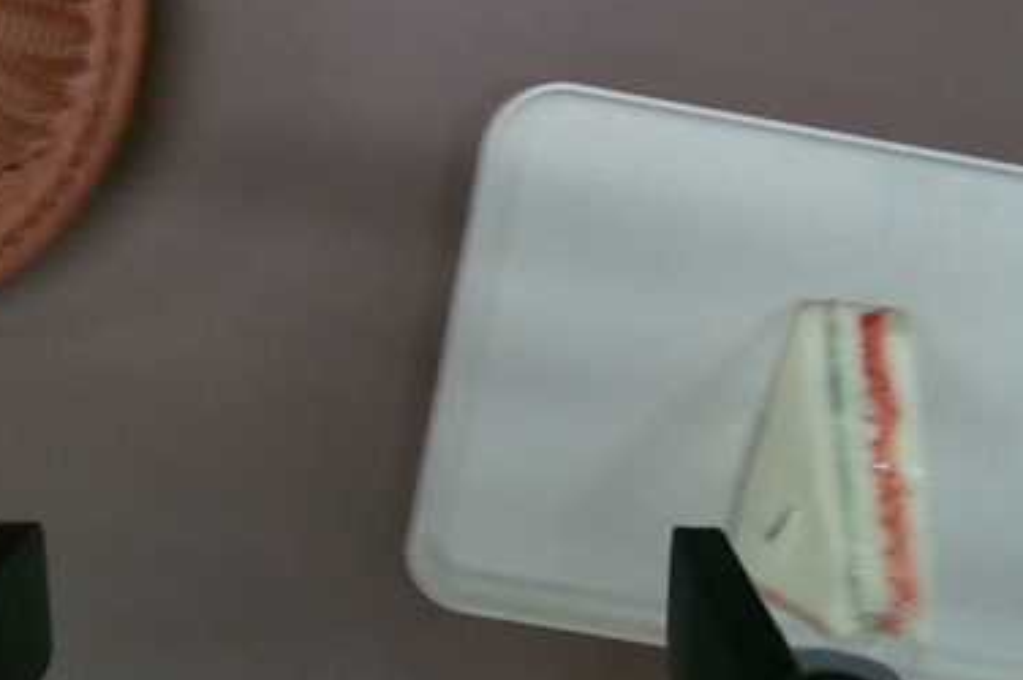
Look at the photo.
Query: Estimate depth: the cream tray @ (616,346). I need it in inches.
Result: 19.5 inches
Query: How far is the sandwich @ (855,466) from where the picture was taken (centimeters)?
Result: 44.5 centimeters
